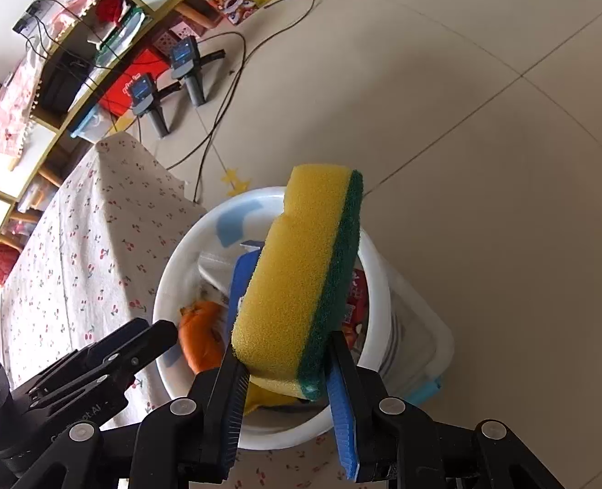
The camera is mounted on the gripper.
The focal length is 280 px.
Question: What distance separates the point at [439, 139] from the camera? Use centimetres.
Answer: 51.8 centimeters

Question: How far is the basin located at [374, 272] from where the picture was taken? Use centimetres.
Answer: 19.4 centimeters

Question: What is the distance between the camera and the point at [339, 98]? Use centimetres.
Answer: 63.4 centimeters

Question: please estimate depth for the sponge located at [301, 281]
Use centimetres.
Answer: 10.7 centimeters

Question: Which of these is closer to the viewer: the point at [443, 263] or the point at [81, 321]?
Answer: the point at [81, 321]

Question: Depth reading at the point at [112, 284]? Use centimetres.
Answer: 29.0 centimeters

